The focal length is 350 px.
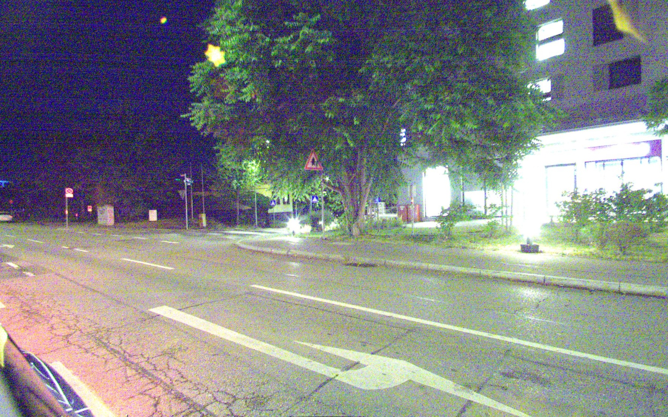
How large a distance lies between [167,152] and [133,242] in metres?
17.7

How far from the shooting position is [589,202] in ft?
33.0

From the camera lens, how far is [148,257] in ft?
34.5

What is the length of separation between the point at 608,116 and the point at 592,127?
9.79 feet

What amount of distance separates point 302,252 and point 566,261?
6.41m

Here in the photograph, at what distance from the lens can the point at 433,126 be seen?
26.8 feet

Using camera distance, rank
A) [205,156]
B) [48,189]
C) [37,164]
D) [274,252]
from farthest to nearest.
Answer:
[37,164] → [48,189] → [205,156] → [274,252]

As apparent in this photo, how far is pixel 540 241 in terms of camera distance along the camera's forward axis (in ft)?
33.7

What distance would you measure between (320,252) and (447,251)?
11.3ft

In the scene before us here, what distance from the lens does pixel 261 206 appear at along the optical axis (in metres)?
39.3

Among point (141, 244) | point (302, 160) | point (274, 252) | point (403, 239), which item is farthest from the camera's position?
point (141, 244)

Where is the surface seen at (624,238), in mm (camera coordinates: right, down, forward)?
(6650, 675, 7809)

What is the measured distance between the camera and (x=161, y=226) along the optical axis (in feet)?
98.4

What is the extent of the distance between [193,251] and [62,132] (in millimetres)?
36827

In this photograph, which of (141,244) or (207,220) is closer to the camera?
(141,244)

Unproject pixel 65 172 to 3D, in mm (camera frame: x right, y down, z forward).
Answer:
(-30010, -3849, 39504)

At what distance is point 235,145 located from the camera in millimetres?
12020

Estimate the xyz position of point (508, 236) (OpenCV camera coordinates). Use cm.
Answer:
(594, 95, 1147)

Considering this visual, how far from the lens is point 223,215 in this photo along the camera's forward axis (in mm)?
38370

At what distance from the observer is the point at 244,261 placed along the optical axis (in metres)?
9.38

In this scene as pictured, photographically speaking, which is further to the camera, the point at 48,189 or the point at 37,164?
the point at 37,164

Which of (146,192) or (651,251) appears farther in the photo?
(146,192)

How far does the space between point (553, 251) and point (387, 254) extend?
4.00m
